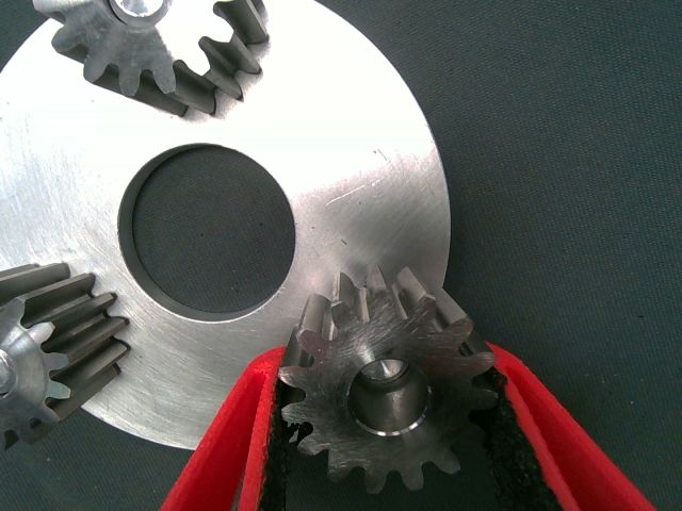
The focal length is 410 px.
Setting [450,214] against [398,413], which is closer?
[398,413]

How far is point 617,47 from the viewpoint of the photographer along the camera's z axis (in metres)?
0.111

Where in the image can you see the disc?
(352, 181)

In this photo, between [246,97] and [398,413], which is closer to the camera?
[398,413]

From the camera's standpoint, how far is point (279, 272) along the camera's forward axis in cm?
12.0

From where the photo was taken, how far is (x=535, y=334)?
0.126 meters

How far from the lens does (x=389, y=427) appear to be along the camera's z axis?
3.08 inches

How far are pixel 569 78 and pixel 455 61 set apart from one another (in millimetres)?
32

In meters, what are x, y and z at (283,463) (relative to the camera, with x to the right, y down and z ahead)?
(-0.011, 0.036, 0.072)

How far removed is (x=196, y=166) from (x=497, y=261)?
0.298ft

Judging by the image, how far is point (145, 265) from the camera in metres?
0.122

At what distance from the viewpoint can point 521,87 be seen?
11.2 centimetres

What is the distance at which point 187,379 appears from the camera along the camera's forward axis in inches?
4.83

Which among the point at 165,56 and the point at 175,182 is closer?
the point at 165,56

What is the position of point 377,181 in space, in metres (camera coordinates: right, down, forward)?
(0.009, -0.022, 0.111)

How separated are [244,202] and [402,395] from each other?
0.226 ft

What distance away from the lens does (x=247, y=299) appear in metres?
0.123

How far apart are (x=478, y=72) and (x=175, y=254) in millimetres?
100
